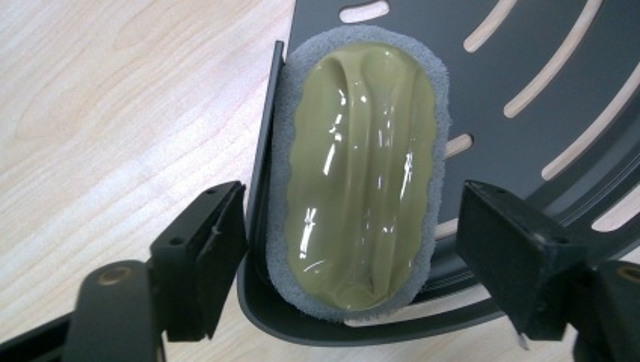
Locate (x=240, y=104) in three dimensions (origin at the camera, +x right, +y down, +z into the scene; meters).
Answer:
(-0.041, -0.039, 0.168)

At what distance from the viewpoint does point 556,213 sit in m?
0.178

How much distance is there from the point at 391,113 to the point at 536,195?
10.6 centimetres

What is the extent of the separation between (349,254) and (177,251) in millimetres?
85

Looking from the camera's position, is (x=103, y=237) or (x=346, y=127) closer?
(x=346, y=127)

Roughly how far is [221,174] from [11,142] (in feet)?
0.355

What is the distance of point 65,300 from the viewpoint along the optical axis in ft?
0.582

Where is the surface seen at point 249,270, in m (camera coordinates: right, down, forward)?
(-0.033, 0.042, 0.153)

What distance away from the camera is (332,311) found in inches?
6.09

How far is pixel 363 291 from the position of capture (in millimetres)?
140

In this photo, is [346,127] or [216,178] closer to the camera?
[346,127]

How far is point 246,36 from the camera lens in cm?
16.4

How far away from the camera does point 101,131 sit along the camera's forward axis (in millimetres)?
168

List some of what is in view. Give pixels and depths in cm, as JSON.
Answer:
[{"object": "olive-green scrubber", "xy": [361, 177], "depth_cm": 13.2}]

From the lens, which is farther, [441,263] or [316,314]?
[441,263]

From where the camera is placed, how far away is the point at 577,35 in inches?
6.64

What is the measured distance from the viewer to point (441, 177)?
0.152 metres

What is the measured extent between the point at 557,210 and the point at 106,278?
0.206 m
